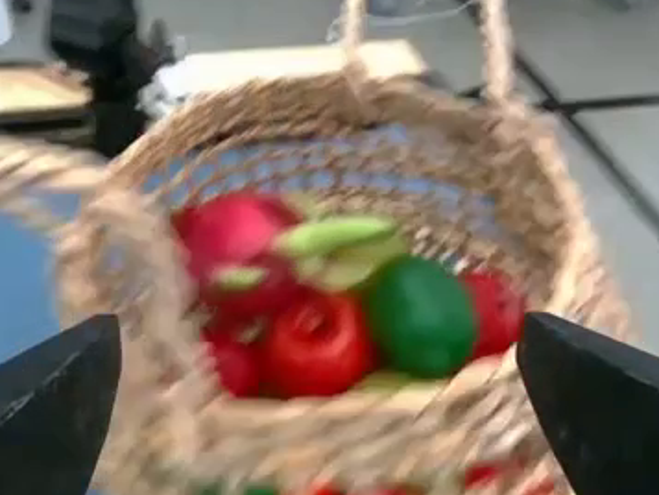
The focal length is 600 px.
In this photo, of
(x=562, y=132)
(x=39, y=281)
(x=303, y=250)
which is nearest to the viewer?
(x=303, y=250)

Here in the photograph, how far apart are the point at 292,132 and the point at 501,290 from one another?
177 millimetres

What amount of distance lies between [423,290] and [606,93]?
2.246 m

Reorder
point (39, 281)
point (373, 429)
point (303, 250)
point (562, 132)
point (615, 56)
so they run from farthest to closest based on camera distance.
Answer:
point (615, 56)
point (562, 132)
point (39, 281)
point (303, 250)
point (373, 429)

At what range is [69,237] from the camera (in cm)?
25.7

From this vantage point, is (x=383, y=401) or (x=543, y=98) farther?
(x=543, y=98)

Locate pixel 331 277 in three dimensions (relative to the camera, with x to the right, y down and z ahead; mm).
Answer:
(0, 18, 360)

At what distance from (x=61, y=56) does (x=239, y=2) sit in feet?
7.056

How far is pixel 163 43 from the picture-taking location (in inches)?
24.70

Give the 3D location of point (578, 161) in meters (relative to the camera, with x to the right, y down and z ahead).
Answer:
(0.804, -0.282, 2.041)

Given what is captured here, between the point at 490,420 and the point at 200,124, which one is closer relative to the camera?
the point at 490,420

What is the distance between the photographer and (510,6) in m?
2.697

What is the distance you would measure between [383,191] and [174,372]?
276mm

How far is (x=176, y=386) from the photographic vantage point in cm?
20.2

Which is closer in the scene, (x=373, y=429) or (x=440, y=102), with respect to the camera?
(x=373, y=429)

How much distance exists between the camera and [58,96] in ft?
2.085

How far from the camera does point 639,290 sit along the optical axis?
1.694m

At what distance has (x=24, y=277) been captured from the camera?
48.5cm

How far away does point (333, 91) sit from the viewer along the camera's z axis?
396 mm

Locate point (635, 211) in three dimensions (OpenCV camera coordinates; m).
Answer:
(0.915, -0.110, 1.907)

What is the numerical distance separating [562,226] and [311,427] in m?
0.146

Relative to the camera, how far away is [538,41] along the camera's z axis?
251.4 cm

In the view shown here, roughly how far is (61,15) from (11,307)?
25.6 cm
